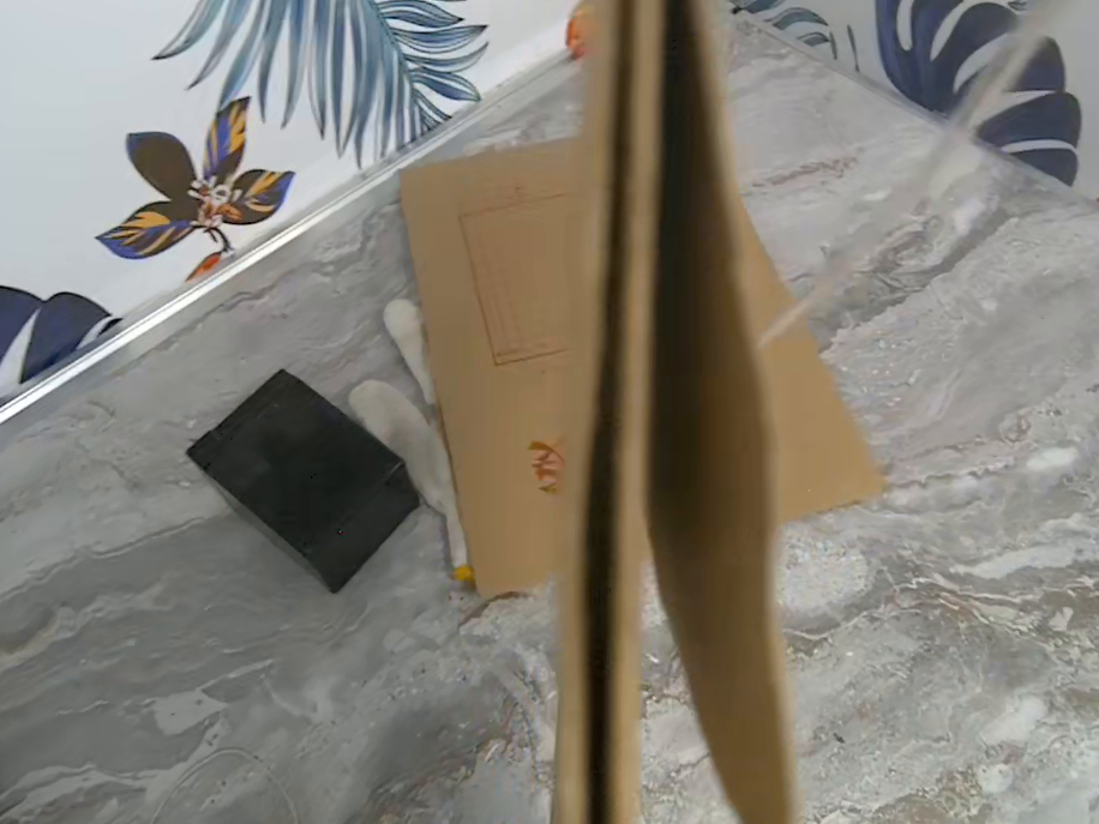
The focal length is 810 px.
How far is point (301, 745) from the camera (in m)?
0.399
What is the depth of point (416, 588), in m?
0.440
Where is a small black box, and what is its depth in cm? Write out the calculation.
Position in the image: (290, 457)
Endpoints: (236, 409), (383, 540)
Span in pixels = √((383 - 236)² + (540 - 409)²) = 197 px
True span ≈ 10.8 cm
Depth = focal length · true span / span in pixels = 810 · 10.8 / 197 = 44.4 cm
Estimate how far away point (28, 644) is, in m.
0.426
